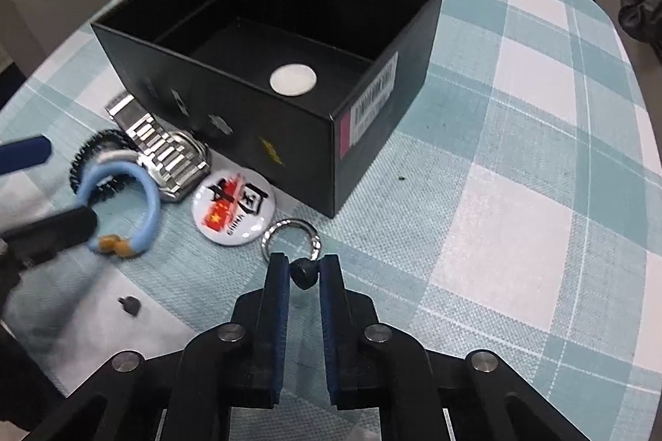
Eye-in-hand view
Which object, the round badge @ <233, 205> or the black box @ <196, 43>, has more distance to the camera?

the black box

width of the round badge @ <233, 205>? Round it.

about 4 centimeters

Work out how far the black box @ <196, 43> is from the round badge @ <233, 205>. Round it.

about 15 centimeters

